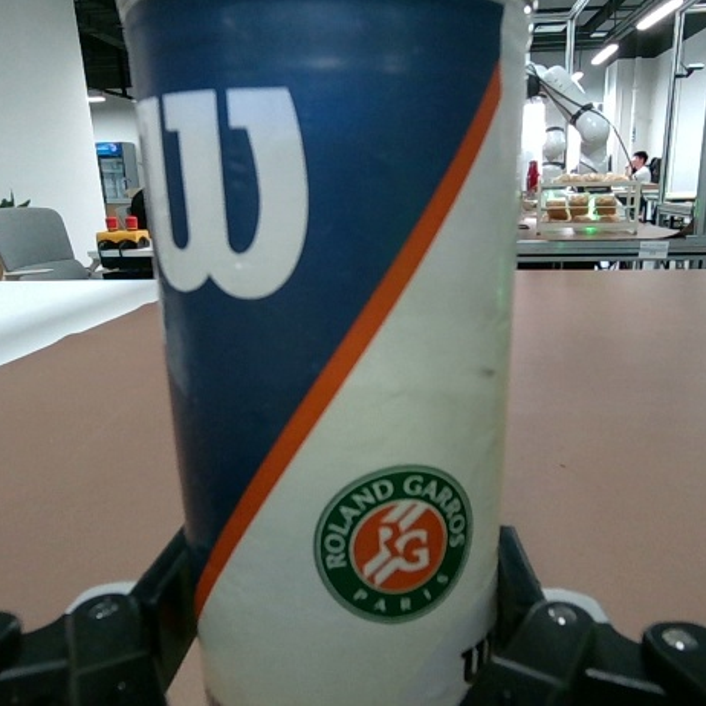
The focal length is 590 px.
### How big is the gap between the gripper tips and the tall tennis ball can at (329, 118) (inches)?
about 4.9 in

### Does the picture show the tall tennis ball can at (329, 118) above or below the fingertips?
above

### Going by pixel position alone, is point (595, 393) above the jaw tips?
yes

